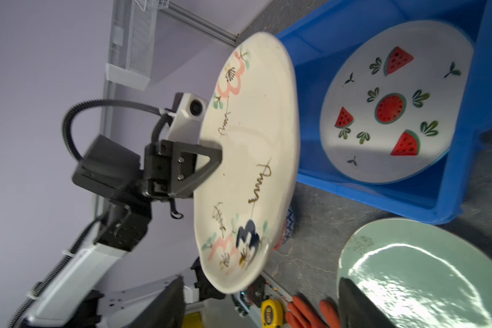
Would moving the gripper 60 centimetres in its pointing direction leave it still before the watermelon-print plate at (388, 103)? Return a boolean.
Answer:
False
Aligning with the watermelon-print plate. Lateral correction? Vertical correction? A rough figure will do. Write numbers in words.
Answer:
Eighteen centimetres to the right; four centimetres up
